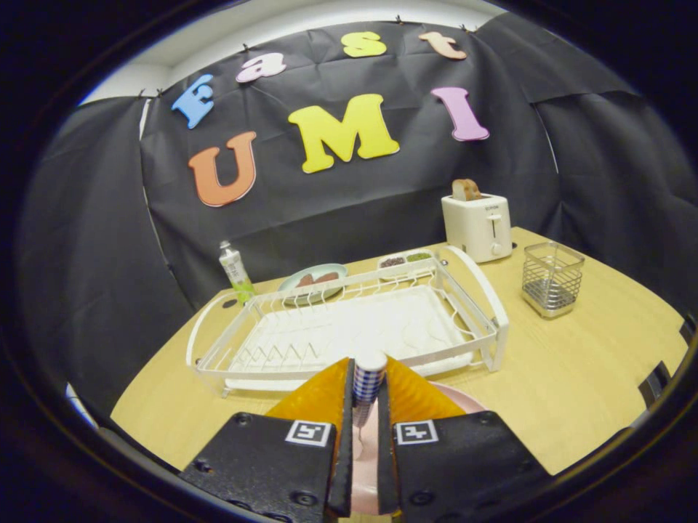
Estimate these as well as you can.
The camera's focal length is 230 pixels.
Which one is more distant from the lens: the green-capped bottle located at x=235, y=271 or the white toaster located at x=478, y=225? The green-capped bottle
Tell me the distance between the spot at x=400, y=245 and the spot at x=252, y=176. 0.600 m
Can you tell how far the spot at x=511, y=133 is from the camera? 0.637 m
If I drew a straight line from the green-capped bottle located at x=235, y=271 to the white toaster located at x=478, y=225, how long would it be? 0.609 m
